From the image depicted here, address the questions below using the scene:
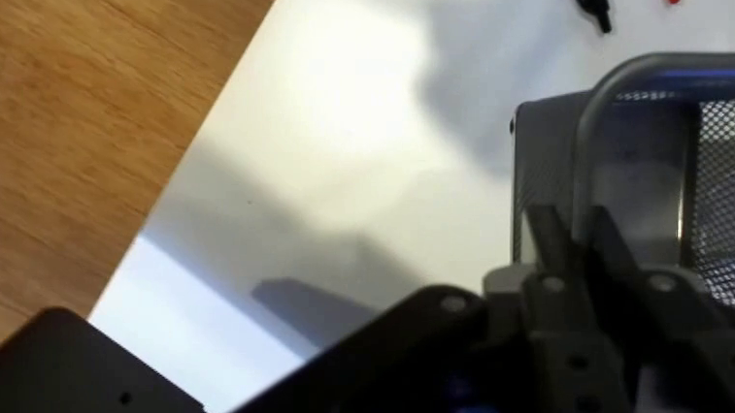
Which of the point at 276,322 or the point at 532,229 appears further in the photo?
the point at 276,322

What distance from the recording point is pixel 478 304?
0.120 metres

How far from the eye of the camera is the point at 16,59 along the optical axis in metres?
1.171

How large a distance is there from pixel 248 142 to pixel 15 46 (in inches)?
36.38

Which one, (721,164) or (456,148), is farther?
(456,148)

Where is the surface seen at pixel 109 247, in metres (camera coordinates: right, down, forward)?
(-0.433, 0.069, 1.262)

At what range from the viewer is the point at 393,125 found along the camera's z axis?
1.296 feet

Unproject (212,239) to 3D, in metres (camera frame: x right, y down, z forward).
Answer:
(-0.089, 0.019, 0.425)

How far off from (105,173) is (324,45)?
0.927m

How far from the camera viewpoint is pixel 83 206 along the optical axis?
4.075ft

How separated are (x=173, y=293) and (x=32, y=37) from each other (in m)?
0.882

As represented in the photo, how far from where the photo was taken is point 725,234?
0.255m

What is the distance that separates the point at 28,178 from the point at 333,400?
4.140 ft

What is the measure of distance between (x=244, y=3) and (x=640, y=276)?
1.066 metres

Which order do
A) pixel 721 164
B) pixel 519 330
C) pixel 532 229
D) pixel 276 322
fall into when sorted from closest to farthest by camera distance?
pixel 519 330 → pixel 532 229 → pixel 721 164 → pixel 276 322

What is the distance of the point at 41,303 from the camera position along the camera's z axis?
1.305 m

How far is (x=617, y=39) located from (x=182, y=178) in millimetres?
253

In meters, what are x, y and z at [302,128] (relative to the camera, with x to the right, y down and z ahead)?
(-0.035, -0.044, 0.400)

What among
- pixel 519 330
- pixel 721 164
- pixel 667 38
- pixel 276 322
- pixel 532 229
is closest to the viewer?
pixel 519 330

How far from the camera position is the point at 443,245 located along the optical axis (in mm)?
416

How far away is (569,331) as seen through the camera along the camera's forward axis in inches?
4.22

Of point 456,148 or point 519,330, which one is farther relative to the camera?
point 456,148

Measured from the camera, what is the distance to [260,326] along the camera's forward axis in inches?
17.43
